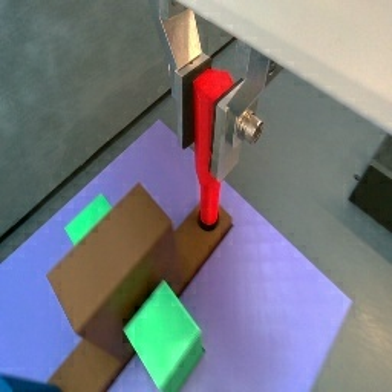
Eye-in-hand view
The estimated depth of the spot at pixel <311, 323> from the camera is 7.0 inches.
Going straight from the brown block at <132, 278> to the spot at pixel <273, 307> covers 4.6 inches.
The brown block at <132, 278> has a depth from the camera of 4.9 inches.
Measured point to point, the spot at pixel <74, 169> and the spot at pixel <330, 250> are 12.5 inches apart.
